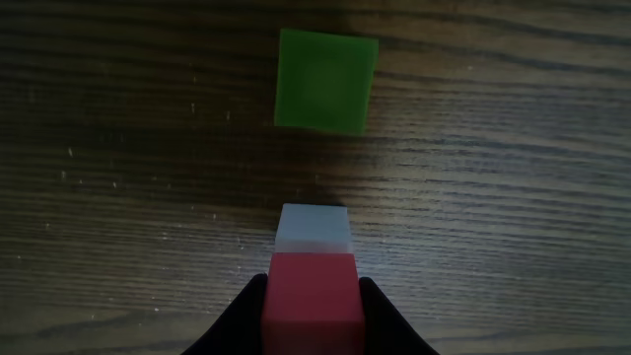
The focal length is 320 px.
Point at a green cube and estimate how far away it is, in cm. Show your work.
Pixel: (325, 79)
Opposite edges: (319, 129), (330, 33)
Apparent span = sqrt((330 - 319)^2 + (129 - 33)^2) = 97 px
True span: about 2.5 cm
Depth = focal length * true span / apparent span = 320 * 2.5 / 97 = 8.2 cm
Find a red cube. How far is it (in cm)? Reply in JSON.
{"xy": [313, 306], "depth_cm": 8.1}
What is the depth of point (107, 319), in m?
0.153
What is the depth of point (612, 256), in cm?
13.4
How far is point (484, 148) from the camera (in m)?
0.119
